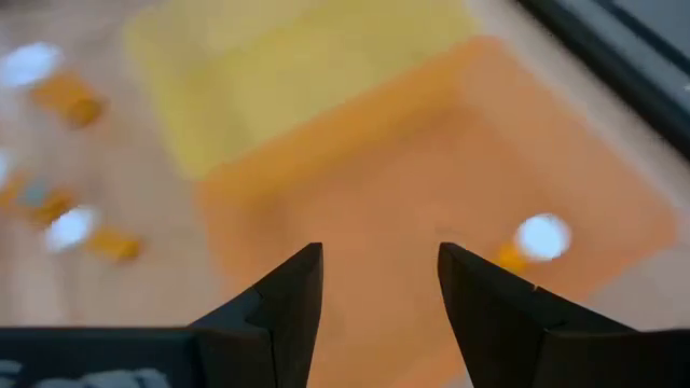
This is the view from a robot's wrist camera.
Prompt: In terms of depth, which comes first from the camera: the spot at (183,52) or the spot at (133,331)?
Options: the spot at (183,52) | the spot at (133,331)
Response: the spot at (133,331)

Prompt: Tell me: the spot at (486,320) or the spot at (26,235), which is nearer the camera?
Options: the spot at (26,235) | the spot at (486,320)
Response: the spot at (486,320)

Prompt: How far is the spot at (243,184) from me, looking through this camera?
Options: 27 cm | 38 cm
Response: 27 cm

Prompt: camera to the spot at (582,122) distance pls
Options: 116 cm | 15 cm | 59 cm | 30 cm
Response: 30 cm

